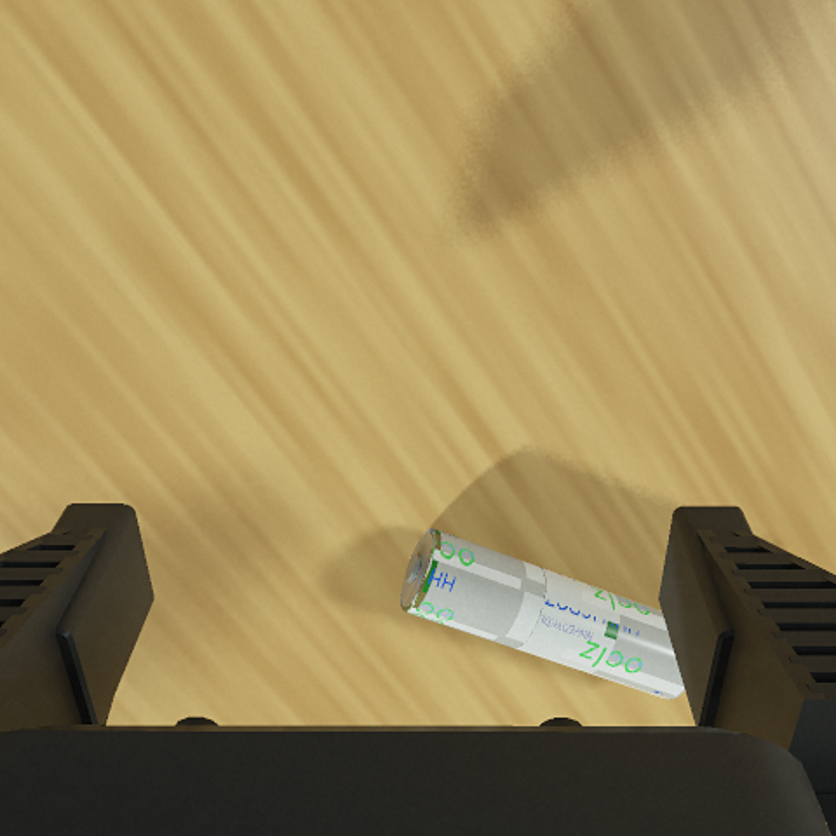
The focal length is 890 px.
tool-frame move to pixel 209,589: Left by 1.8 in, then down by 1.7 in, then forward by 1.6 in
tool-frame move to the battery @ 540,613: Right by 1.0 in, then down by 1.6 in, then forward by 1.2 in
tool-frame move to pixel 572,225: Right by 1.3 in, then up by 1.1 in, then forward by 2.8 in
tool-frame move to pixel 249,380: Left by 1.3 in, then up by 0.1 in, then forward by 2.1 in
